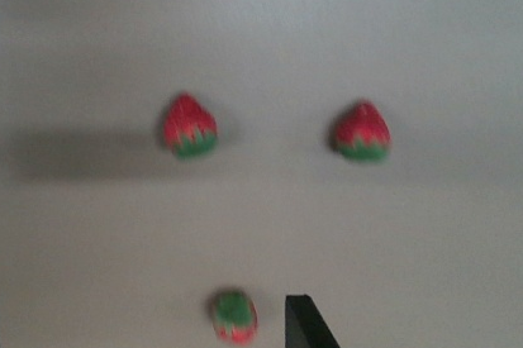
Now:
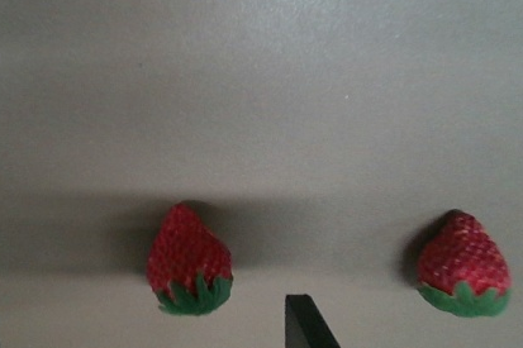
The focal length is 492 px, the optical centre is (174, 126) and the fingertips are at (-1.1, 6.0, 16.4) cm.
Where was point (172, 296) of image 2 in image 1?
[181, 146]
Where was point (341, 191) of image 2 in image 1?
[287, 87]
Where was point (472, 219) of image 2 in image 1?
[369, 102]
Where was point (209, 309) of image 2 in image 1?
[204, 150]
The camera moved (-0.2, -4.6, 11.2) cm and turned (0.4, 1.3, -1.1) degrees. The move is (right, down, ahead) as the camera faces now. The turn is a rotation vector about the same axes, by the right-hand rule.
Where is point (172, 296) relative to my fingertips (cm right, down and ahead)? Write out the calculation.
Same point in image 1: (181, 146)
Lens distortion: small
Corrected for the turn = (181, 146) rotated by (-0.4, -1.3, 1.1) degrees = (169, 149)
Shift in y = 149 − 296 = -147 px
Pixels from centre = 149 − 126 = 23 px
Depth = (focal length × move down − pixels from centre × move ahead) ÷ shift = (492 × (-4.6) − 23 × 11.2) ÷ (-147) = (-2263.2 − 257.6) ÷ (-147) = -2520.8 ÷ (-147) = 17.1 cm
Right of the camera = (x − centre x) × depth ÷ focal length = (172 − 174) × 17.1 ÷ 492 = -0.1 cm
Down from the camera = (y − centre y) × depth ÷ focal length = (296 − 126) × 17.1 ÷ 492 = 5.9 cm
Offset = (right, down, depth) − fingertips = (-0.1, 5.9, 17.1) − (-1.1, 6.0, 16.4) = (1.0, -0.1, 0.7) cm
Is that point where the fingertips would close? maybe
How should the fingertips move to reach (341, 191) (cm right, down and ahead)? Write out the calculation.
Same point in image 1: (287, 87)
Lens distortion: small
Corrected for the turn = (287, 87) rotated by (-0.4, -1.3, 1.1) degrees = (276, 93)
Shift in y = 93 − 191 = -98 px
Pixels from centre = 93 − 126 = -33 px
Depth = (focal length × move down − pixels from centre × move ahead) ÷ shift = (492 × (-4.6) − (-33) × 11.2) ÷ (-98) = (-2263.2 − (-369.6)) ÷ (-98) = -1893.6 ÷ (-98) = 19.3 cm
Right of the camera = (x − centre x) × depth ÷ focal length = (341 − 174) × 19.3 ÷ 492 = 6.6 cm
Down from the camera = (y − centre y) × depth ÷ focal length = (191 − 126) × 19.3 ÷ 492 = 2.5 cm
Offset = (right, down, depth) − fingertips = (6.6, 2.5, 19.3) − (-1.1, 6.0, 16.4) = (7.7, -3.5, 2.9) cm
Is that point where the fingertips would close? no
